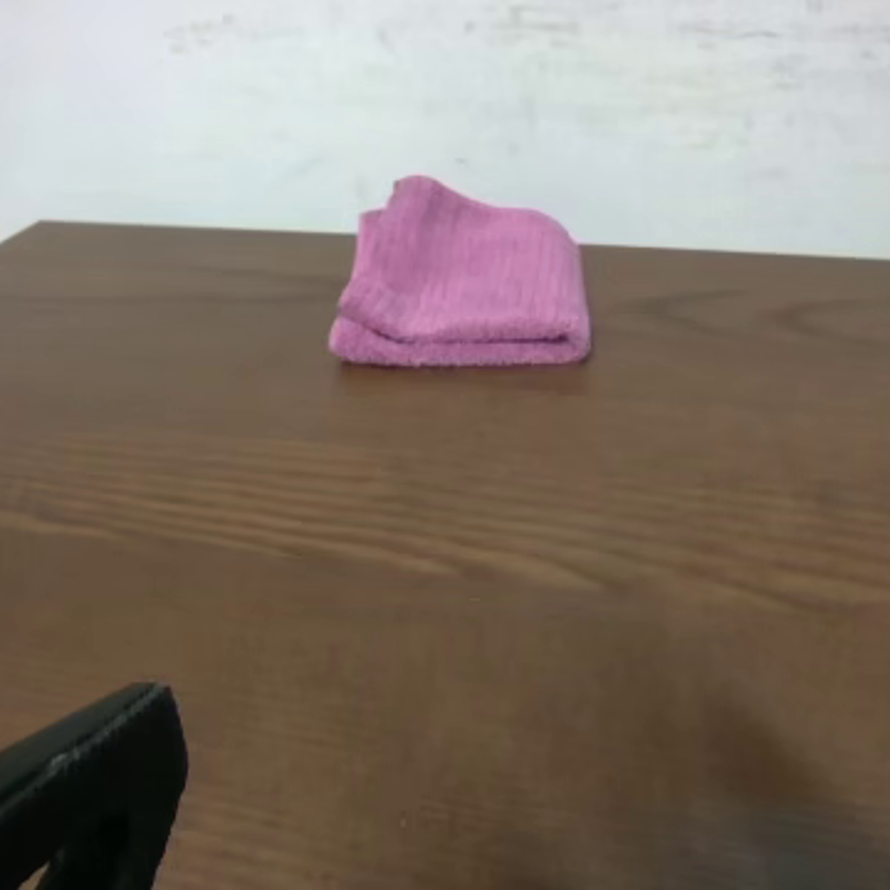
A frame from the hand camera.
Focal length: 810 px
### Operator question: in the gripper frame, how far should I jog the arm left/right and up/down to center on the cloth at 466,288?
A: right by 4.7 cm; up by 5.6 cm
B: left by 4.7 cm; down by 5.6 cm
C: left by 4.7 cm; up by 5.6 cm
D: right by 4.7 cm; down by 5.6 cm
B: left by 4.7 cm; down by 5.6 cm

